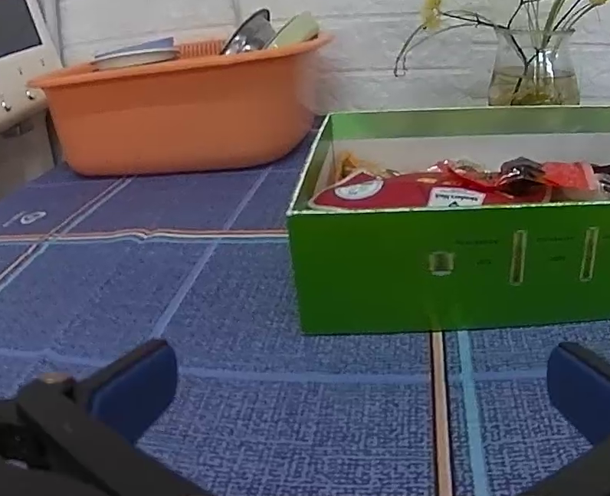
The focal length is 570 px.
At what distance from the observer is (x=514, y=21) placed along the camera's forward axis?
23.88 inches

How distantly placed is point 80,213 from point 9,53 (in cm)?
34.0

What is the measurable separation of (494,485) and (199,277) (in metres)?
0.23

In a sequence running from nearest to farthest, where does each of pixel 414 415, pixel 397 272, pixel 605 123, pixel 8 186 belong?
pixel 414 415, pixel 397 272, pixel 605 123, pixel 8 186

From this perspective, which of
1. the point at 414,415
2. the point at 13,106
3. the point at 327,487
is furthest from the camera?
the point at 13,106

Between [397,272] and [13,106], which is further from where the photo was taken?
[13,106]

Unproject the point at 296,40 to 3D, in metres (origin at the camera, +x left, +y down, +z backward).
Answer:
(0.011, -0.203, -0.538)

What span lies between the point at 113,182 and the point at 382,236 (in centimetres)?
40.0

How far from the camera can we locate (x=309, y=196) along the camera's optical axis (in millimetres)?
325

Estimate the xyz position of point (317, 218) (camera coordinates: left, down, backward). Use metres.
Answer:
(-0.006, -0.013, -0.266)

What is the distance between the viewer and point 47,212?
512 millimetres

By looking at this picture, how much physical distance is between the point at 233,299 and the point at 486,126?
24.4cm

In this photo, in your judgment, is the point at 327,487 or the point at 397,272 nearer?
the point at 327,487

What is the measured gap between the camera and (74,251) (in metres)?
0.42

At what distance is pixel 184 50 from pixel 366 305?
591 millimetres

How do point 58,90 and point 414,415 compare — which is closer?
point 414,415

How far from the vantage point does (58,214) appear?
0.50 meters

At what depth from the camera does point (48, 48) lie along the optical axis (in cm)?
75.2

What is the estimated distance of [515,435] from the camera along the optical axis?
0.21m

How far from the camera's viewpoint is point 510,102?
0.60 m

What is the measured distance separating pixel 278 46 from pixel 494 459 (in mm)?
425

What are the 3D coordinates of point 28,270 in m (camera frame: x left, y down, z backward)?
(0.211, 0.020, -0.400)

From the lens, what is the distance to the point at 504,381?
0.805 ft
